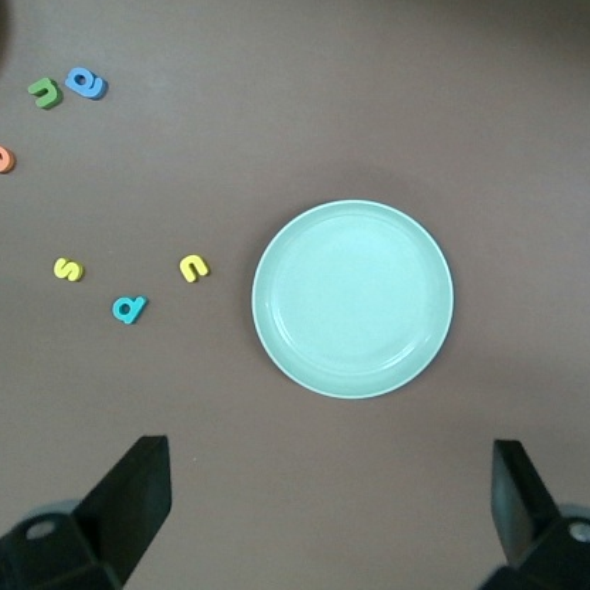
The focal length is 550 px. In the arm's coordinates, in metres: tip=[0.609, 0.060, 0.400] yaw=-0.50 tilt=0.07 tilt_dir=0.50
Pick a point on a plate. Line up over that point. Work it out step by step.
Plate: at (351, 288)
Going straight down, the gripper lands at: (344, 287)
Gap right in the picture ≈ 0.006 m
Gap up in the picture ≈ -0.001 m
Picture right, in the arm's axes = (cos(yaw), sin(yaw)) = (cos(-0.50), sin(-0.50)) = (0.878, -0.479)
Picture up, in the arm's axes = (-sin(yaw), cos(yaw)) = (0.479, 0.878)
Move = gap right * picture right + gap up * picture up = 0.006 * (0.878, -0.479) + (-0.001) * (0.479, 0.878) = (0.005, -0.004) m
Goal = tip + move = (0.609, 0.060) + (0.005, -0.004) = (0.614, 0.056) m
Length of the move = sqrt(0.005^2 + (-0.004)^2) = 0.006 m
Lined up before the move (within 0.02 m)? 0.006 < 0.02, so yes
